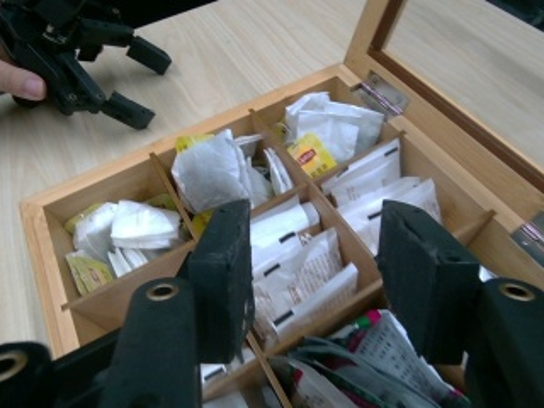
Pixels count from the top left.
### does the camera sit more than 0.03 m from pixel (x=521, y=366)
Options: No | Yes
Yes

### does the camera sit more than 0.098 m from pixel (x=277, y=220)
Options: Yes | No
Yes

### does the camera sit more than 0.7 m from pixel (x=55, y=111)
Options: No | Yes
No

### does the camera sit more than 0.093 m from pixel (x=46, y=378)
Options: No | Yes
No

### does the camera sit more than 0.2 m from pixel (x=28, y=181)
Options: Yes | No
Yes

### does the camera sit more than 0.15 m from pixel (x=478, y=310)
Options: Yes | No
No

